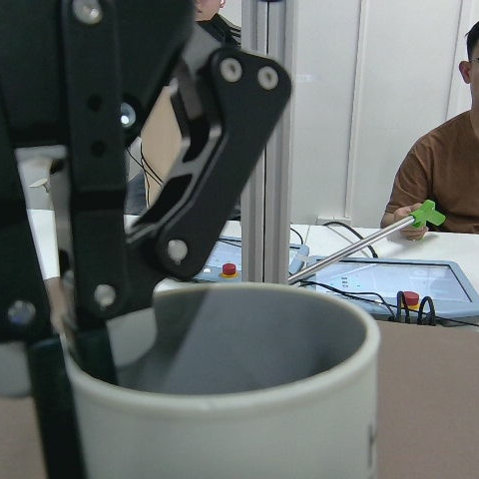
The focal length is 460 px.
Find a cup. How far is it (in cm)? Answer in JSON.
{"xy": [264, 398], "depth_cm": 8.7}
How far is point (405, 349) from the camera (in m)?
0.56
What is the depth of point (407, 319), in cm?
69.9
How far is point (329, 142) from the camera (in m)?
2.38
